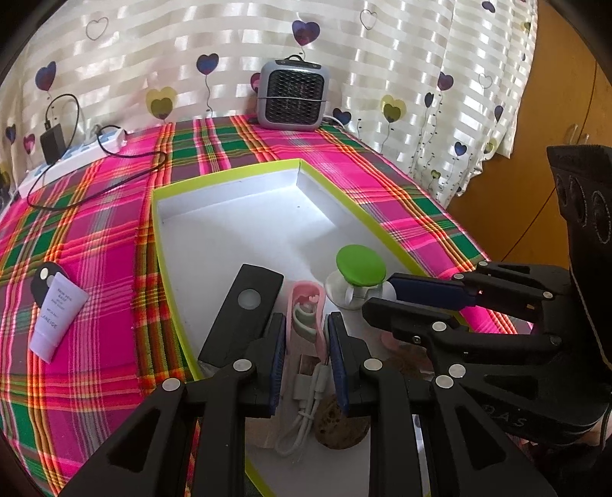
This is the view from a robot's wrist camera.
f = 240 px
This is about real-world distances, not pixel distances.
distance between point (259, 403) and point (140, 291)	5 in.
point (140, 291) depth from viewpoint	5 in.
point (374, 133) or point (504, 254) in front	Point (374, 133).
point (349, 319) depth from viewpoint	6 in.
nearer to lens (point (259, 403) / point (217, 214))	Point (259, 403).
camera range to point (500, 275)	5 in.
